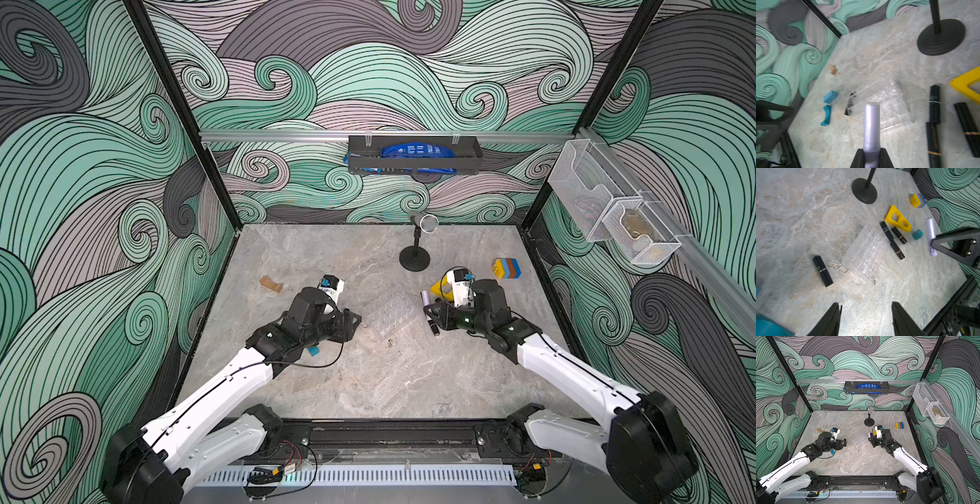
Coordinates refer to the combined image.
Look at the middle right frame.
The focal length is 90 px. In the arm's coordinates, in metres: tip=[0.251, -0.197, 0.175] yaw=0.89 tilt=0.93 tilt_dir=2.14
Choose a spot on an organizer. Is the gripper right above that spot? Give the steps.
Organizer: pixel (867, 254)
Going straight down, the gripper lands at: (840, 300)
Gap right in the image ~ 0.072 m
Gap up in the image ~ 0.127 m
Image right, in the arm's axes = (cos(yaw), sin(yaw)) = (cos(0.89), sin(0.89)) = (0.629, 0.777)
Image up, in the arm's axes = (-sin(yaw), cos(yaw)) = (-0.777, 0.629)
Move = gap right * image right + gap up * image up = 0.072 * (0.629, 0.777) + 0.127 * (-0.777, 0.629) = (-0.053, 0.136) m
Target = tip + move = (0.251, -0.197) + (-0.053, 0.136) = (0.198, -0.061) m
Length of the move = sqrt((-0.053)**2 + 0.136**2) = 0.146 m
Lined up (within 0.02 m)? 0.146 >= 0.02, so no
